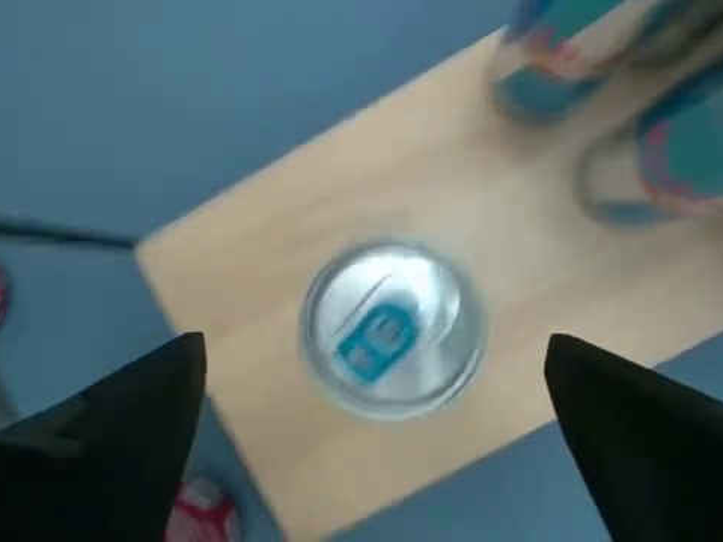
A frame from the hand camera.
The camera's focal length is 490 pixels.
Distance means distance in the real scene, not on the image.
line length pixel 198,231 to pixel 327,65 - 13.4 cm.
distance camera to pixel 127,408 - 6.9 cm.
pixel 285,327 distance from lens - 27.3 cm.
